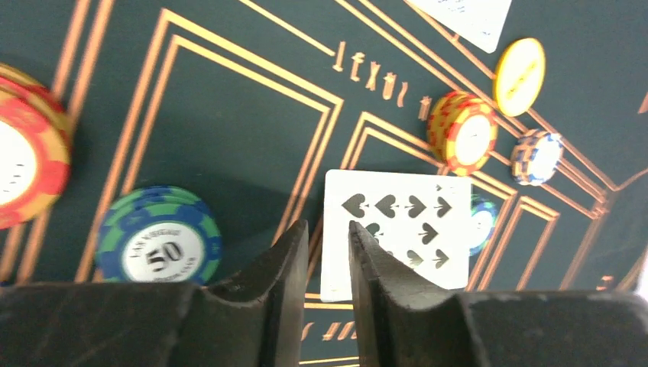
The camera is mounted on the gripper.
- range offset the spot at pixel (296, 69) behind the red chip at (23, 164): 1.9 inches
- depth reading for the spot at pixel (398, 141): 7.0 inches
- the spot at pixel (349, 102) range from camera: 6.1 inches
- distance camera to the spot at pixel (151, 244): 4.5 inches
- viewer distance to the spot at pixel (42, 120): 3.5 inches
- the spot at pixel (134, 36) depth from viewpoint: 4.1 inches
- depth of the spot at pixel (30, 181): 3.5 inches
